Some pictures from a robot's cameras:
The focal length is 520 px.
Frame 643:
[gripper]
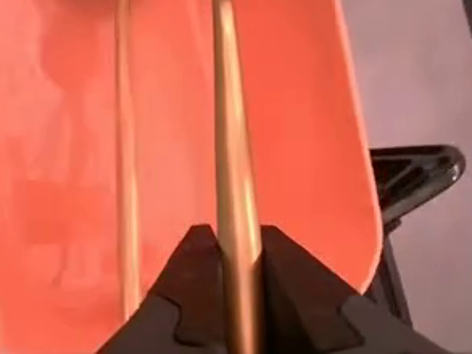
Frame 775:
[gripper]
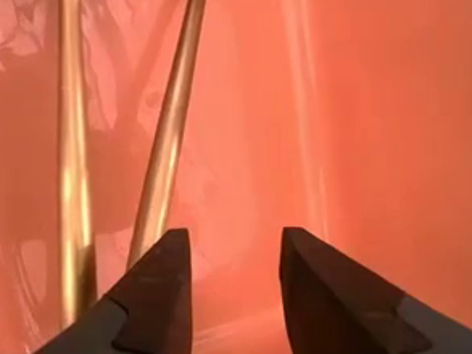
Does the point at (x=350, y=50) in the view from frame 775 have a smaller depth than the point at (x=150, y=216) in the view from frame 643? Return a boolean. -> true
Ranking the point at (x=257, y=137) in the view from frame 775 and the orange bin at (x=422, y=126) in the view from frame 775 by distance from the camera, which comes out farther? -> point at (x=257, y=137) in the view from frame 775
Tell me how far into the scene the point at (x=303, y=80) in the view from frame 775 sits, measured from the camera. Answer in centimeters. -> 18.3
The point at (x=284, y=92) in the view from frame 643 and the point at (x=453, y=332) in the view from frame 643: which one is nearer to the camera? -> point at (x=284, y=92) in the view from frame 643
